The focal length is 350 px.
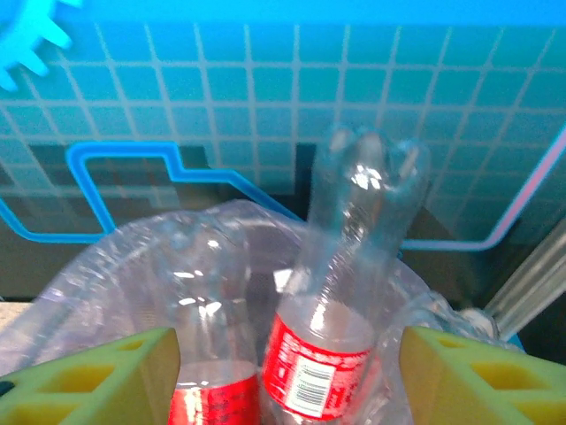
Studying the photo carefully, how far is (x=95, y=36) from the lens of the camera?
0.262 meters

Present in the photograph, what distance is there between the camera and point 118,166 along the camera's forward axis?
352 mm

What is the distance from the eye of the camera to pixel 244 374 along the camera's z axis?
0.220 metres

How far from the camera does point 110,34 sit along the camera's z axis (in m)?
0.261

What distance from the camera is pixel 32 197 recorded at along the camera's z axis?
0.385 m

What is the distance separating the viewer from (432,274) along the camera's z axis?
0.480 meters

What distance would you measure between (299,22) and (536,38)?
175 millimetres

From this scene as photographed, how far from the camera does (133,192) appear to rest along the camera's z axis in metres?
0.379

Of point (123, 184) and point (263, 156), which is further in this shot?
point (123, 184)

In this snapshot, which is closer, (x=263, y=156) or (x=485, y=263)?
(x=263, y=156)

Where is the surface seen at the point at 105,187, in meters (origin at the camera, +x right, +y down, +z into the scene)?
(-0.194, -0.031, 0.373)

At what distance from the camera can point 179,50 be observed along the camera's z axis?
268 millimetres

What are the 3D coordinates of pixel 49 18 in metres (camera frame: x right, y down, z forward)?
(-0.174, -0.146, 0.254)

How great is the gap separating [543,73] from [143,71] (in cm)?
32.1

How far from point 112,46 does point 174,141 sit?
0.092 meters

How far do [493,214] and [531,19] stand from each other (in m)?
0.209

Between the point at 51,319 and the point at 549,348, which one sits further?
the point at 549,348

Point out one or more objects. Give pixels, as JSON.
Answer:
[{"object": "red-labelled bottle", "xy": [340, 292]}]
